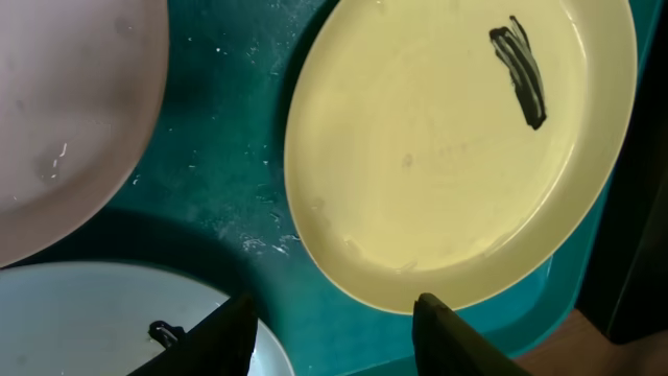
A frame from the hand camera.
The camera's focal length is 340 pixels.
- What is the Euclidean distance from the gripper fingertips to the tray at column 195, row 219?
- 8.7 centimetres
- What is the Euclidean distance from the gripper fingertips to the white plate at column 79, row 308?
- 12.0 centimetres
